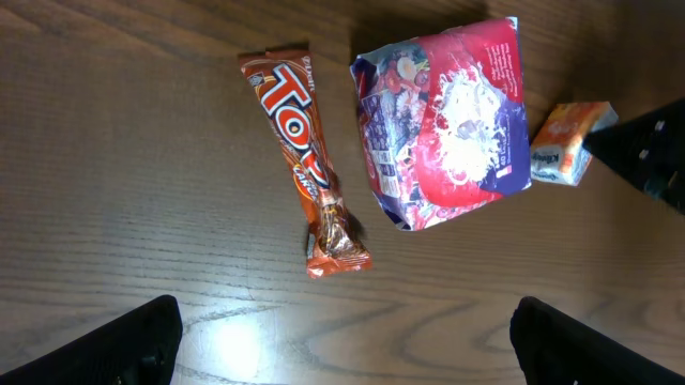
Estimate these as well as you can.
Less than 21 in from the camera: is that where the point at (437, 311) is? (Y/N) Y
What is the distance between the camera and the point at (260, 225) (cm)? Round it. 27 cm
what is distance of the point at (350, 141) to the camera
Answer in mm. 282 mm
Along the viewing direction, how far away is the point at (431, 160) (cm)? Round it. 24 cm
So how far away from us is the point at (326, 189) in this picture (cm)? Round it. 25 cm
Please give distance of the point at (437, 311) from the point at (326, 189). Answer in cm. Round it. 18 cm
